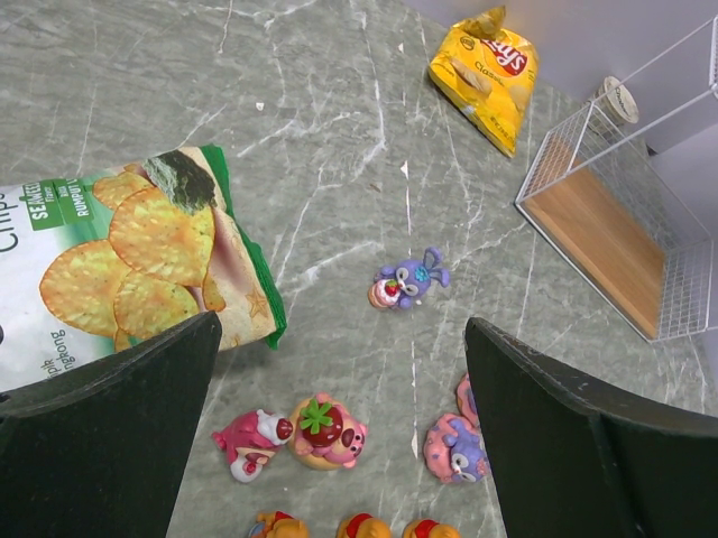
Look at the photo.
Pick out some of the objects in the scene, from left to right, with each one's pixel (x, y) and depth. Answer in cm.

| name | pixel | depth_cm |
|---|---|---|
| pink strawberry bear figurine | [252, 438] | 28.8 |
| pink strawberry bear figurine | [327, 436] | 31.5 |
| purple rabbit figurine | [398, 286] | 41.4 |
| purple rabbit figurine | [468, 462] | 37.1 |
| yellow chip bag | [488, 71] | 62.3 |
| white wire basket | [591, 188] | 69.0 |

